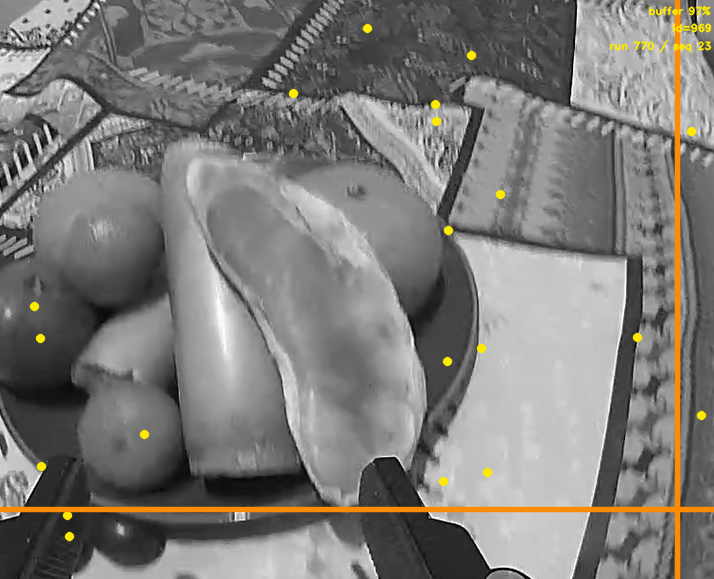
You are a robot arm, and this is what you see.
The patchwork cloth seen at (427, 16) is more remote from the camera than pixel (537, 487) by 23 centimeters.
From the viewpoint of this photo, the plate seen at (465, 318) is 21 centimeters away.
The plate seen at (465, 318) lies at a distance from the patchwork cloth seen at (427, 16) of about 30 centimeters.
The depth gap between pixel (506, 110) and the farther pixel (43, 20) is 11 centimeters.
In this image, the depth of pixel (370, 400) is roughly 16 centimeters.
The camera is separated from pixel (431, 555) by 8 centimeters.
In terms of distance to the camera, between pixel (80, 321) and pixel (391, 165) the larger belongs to pixel (391, 165).
